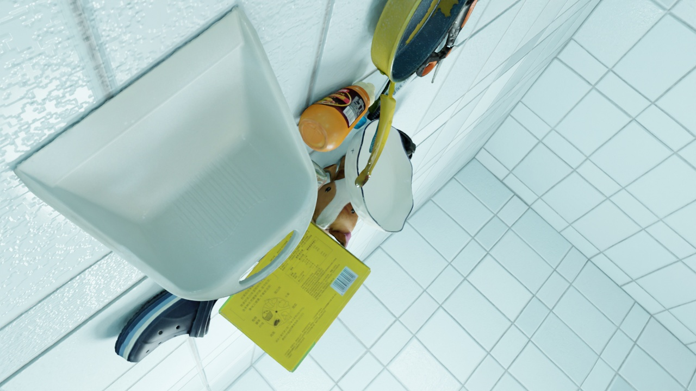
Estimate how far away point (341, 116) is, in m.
0.673
